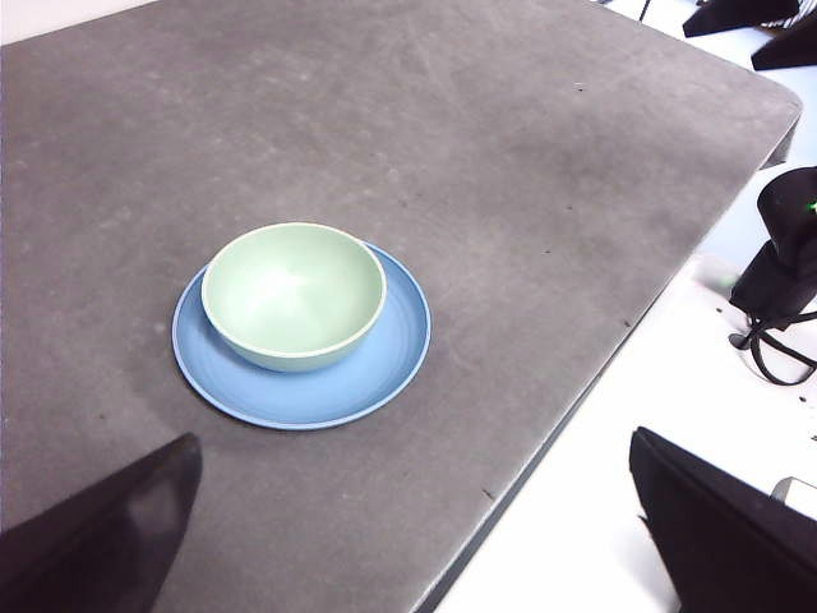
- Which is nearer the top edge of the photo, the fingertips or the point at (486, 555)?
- the fingertips
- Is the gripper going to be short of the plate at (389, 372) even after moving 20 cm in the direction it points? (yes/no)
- yes
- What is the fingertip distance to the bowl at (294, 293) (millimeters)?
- 399 mm
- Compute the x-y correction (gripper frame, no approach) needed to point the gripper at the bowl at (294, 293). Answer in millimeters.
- left 109 mm, then down 94 mm
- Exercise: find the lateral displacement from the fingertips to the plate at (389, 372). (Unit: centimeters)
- left 2.4 cm
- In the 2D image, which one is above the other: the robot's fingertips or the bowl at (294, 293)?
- the bowl at (294, 293)
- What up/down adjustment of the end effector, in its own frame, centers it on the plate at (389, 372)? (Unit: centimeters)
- down 14.2 cm
